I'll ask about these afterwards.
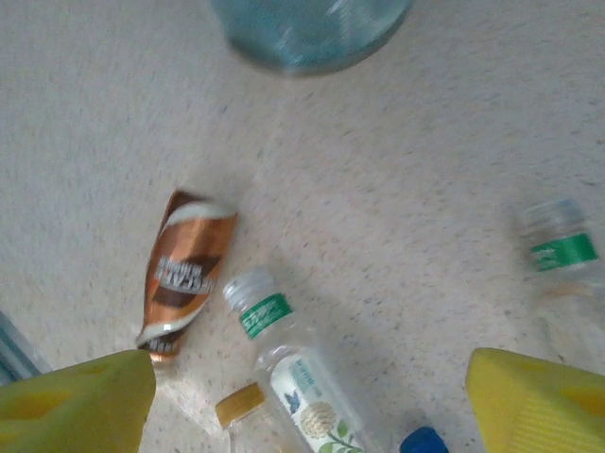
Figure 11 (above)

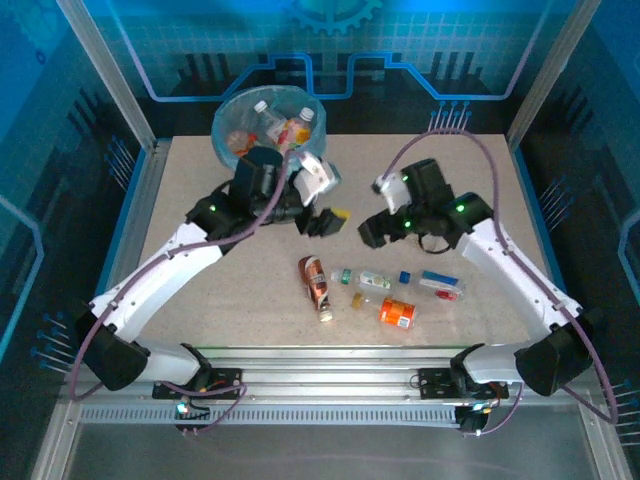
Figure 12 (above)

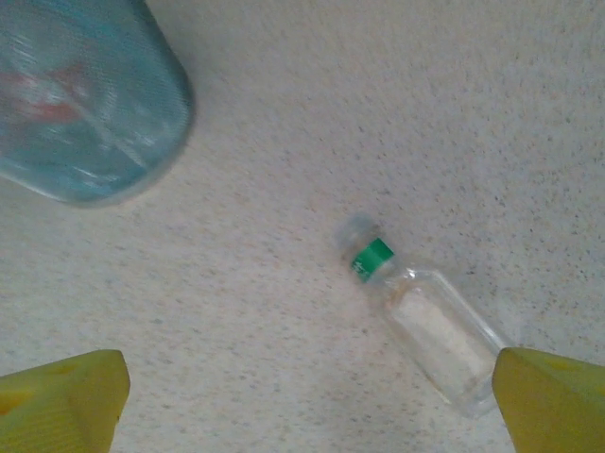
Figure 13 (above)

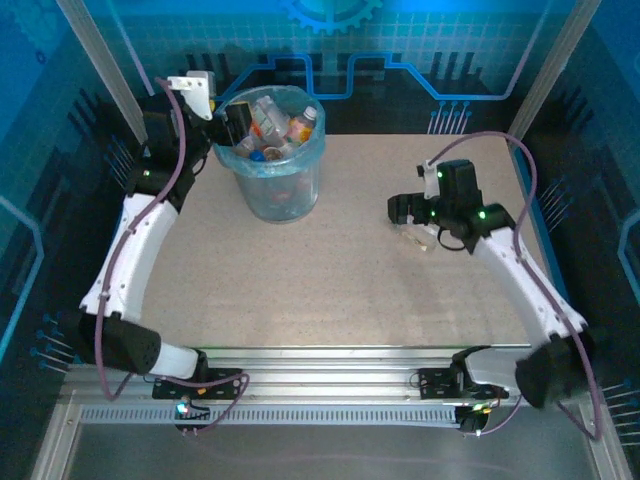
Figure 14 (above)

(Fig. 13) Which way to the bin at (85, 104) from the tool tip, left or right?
I'm going with left.
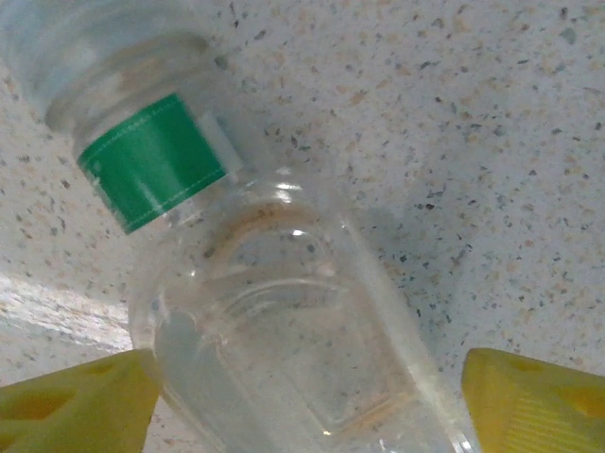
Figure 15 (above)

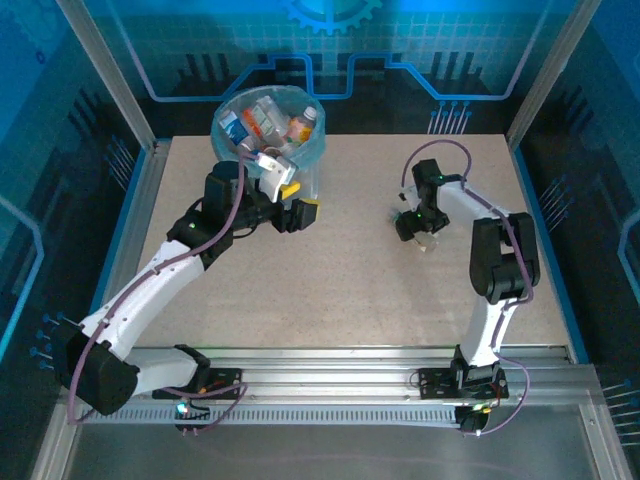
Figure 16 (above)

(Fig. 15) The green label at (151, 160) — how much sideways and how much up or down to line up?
Adjust 30 mm left and 53 mm up.
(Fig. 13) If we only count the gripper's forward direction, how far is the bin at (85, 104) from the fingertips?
The bin at (85, 104) is 228 mm ahead.
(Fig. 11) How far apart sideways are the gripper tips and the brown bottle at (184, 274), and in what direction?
Roughly 94 mm left for the brown bottle at (184, 274).
